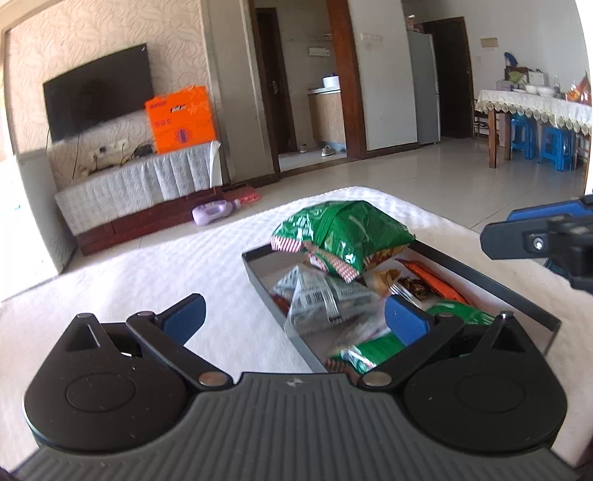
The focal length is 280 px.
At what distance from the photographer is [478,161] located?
2393mm

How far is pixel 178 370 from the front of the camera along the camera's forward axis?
0.207 ft

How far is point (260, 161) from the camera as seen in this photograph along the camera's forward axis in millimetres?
2344

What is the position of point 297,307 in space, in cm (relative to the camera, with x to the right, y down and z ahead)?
(0.1, 6.0, 21.6)

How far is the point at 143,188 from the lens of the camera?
162.7 centimetres

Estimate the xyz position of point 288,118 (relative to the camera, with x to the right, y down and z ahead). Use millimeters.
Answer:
(-106, -1567, 3586)

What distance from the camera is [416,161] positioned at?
2.61 meters

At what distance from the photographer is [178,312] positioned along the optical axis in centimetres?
11.8

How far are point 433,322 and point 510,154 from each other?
3448 mm

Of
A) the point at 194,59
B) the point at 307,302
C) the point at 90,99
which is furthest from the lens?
the point at 194,59

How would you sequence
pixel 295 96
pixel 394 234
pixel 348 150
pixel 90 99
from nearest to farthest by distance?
pixel 394 234 < pixel 90 99 < pixel 348 150 < pixel 295 96

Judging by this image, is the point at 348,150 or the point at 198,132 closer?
the point at 198,132

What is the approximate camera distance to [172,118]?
1549 mm

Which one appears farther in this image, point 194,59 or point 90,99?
point 194,59

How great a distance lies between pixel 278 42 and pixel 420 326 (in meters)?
3.98

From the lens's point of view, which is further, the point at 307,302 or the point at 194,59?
the point at 194,59

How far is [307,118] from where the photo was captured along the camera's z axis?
145.62 inches

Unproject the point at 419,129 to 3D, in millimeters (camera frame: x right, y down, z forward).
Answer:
(1548, -1292, 3077)

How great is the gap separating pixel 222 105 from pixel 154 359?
7.510 feet

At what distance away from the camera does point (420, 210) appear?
0.45m

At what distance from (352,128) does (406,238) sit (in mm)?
2757

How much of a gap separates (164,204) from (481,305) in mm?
1882

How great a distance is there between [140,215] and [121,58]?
1248mm
